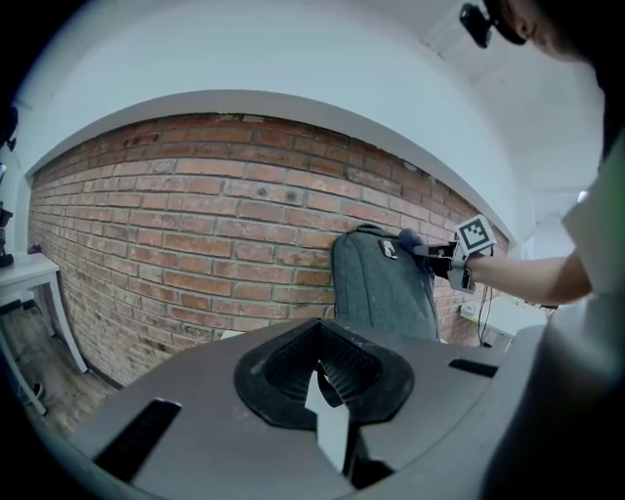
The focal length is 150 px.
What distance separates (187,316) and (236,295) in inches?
7.94

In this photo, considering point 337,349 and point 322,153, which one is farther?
point 322,153

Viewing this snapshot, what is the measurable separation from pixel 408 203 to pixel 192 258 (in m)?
0.771

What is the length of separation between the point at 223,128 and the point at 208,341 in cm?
69.5

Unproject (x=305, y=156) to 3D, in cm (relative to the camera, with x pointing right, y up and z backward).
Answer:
(-2.9, 28.2, -40.8)

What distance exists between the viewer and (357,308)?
0.833 feet

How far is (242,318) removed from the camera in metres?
0.403

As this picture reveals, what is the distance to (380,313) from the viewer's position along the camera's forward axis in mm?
245

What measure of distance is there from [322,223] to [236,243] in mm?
258

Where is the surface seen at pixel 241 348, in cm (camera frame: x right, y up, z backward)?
(-3.9, -5.4, -6.6)

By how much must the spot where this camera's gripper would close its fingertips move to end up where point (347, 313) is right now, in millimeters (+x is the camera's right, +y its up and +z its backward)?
(52, -68, -144)

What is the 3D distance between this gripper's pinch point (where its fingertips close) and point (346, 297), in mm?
175

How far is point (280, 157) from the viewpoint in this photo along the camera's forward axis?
393 mm

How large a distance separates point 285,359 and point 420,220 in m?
0.673

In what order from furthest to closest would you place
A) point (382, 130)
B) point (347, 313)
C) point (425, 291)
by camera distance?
point (382, 130)
point (425, 291)
point (347, 313)

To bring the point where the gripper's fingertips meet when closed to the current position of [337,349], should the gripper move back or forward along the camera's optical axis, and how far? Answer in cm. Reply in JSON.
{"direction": "back", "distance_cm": 2.7}

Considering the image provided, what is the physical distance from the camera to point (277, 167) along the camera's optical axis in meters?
0.394

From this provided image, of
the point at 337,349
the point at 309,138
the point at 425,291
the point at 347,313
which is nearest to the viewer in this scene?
the point at 337,349

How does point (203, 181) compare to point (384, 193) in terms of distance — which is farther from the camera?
point (384, 193)

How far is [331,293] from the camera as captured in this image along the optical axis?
0.462 m

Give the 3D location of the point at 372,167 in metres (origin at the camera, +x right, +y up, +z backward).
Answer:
(0.205, 0.286, -0.461)

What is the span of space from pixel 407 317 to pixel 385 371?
263 millimetres

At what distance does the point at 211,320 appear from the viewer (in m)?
0.380

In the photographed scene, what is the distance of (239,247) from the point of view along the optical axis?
38.9cm

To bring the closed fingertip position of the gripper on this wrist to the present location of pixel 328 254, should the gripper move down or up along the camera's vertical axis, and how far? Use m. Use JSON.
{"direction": "up", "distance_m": 0.034}

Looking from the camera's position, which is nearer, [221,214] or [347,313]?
[347,313]

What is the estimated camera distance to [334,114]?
12.15 inches
